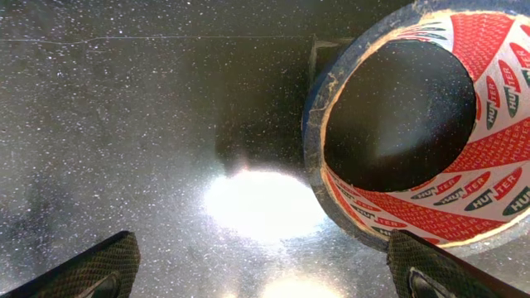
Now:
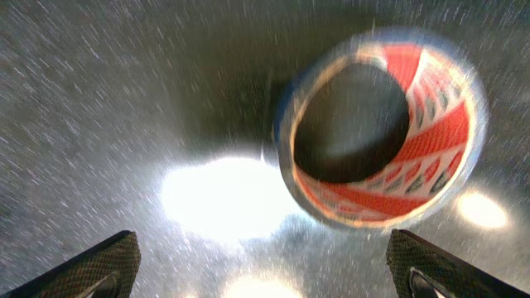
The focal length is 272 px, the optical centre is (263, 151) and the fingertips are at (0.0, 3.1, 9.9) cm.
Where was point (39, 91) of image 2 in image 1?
[69, 77]
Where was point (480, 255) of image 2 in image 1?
out of view
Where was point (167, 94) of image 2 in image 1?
[197, 71]
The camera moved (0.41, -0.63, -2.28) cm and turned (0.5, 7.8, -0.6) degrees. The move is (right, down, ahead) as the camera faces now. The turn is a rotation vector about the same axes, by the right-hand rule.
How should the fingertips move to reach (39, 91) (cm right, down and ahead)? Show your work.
Same point in image 1: (69, 77)
Lens distortion: small
Without the rotation = (69, 77) rotated by (-0.5, -7.8, 0.6) degrees = (8, 69)
Disparity in x = 8 − 39 = -31 px
Pixels from centre = 8 − 263 = -255 px
Depth = (focal length × move right − pixels from centre × move ahead) ÷ disparity = (272 × 0.41 − (-255) × (-2.28)) ÷ (-31) = (111.52 − 581.4) ÷ (-31) = -469.88 ÷ (-31) = 15.2 cm
Right of the camera ≈ -12.7 cm
Down from the camera ≈ -3.4 cm
From the fingertips = (right, down, depth) − fingertips = (-12.7, -3.4, 15.2) − (0.0, 3.1, 9.9) = (-12.7, -6.5, 5.3) cm
Would the fingertips close on that exact spot? no
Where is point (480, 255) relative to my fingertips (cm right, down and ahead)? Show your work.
Same point in image 1: out of view, so can't triangulate
Depth by eye ≈ 18.1 cm
Right of the camera ≈ 14.6 cm
Down from the camera ≈ 7.0 cm
From the fingertips = (right, down, depth) − fingertips = (14.6, 7.0, 18.1) − (0.0, 3.1, 9.9) = (14.6, 3.9, 8.2) cm
Would the fingertips close on that exact spot? no
